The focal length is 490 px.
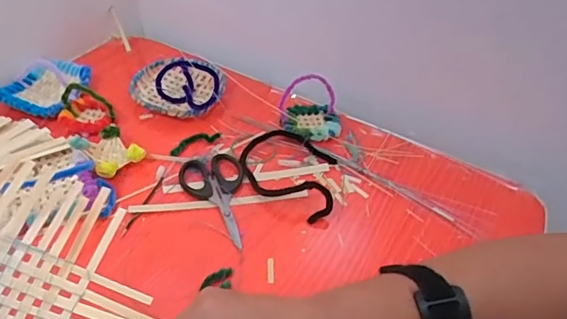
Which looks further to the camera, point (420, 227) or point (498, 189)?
point (498, 189)

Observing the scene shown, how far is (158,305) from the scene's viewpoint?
1.266ft

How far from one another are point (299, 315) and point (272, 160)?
249 millimetres

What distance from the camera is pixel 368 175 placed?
51.5cm

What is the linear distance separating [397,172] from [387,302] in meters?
0.234

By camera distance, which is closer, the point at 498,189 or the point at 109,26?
the point at 498,189

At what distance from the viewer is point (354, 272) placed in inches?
16.75

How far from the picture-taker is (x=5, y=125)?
0.526m

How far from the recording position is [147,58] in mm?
678

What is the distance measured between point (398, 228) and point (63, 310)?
30.3 cm

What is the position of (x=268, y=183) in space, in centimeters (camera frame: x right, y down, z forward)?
(-1.6, 2.4, 49.8)

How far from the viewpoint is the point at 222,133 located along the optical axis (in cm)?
54.4

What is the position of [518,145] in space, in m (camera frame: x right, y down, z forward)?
(0.357, -0.021, 0.749)

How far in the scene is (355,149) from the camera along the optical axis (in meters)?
0.544

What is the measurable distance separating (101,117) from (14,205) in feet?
0.498

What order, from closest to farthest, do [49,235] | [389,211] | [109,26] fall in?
[49,235]
[389,211]
[109,26]

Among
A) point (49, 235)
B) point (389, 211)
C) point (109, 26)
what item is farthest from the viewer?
point (109, 26)

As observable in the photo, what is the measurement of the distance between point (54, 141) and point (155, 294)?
0.207 metres

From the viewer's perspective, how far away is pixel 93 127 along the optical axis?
20.97 inches

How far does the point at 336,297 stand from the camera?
1.038 ft

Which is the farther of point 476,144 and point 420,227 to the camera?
point 476,144

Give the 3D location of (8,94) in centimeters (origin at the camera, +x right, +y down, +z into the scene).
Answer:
(-31.6, -7.4, 55.8)

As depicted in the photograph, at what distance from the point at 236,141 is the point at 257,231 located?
128 millimetres
